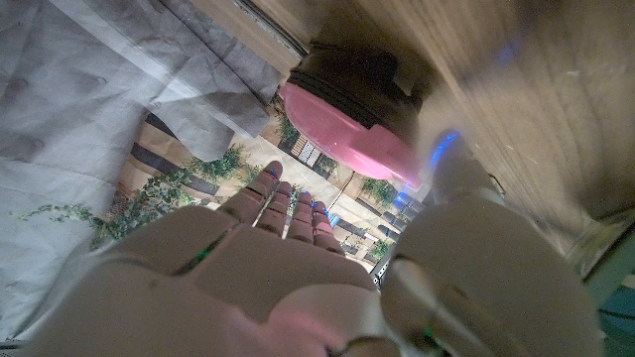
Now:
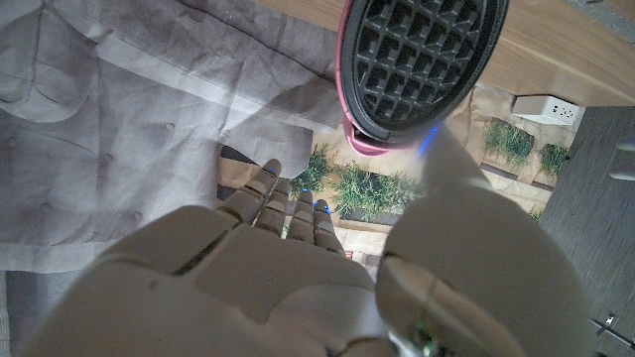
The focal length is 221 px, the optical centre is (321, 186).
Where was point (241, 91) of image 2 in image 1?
[181, 78]
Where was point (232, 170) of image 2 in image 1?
[153, 136]
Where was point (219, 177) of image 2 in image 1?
[138, 137]
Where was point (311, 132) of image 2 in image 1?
[232, 132]
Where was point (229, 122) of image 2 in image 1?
[162, 96]
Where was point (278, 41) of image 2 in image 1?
[225, 53]
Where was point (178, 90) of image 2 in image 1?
[120, 56]
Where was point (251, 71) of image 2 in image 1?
[195, 66]
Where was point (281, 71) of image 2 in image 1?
[221, 76]
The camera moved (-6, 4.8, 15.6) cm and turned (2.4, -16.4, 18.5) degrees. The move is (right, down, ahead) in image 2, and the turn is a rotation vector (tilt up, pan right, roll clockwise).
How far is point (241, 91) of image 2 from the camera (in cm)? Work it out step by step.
Same point in image 1: (181, 78)
Lens distortion: small, but non-square pixels can throw off triangulation
Depth by eye ~ 39.9 cm
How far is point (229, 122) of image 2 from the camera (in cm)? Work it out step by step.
Same point in image 1: (162, 96)
Lens distortion: small, but non-square pixels can throw off triangulation
Depth by eye ~ 41.4 cm
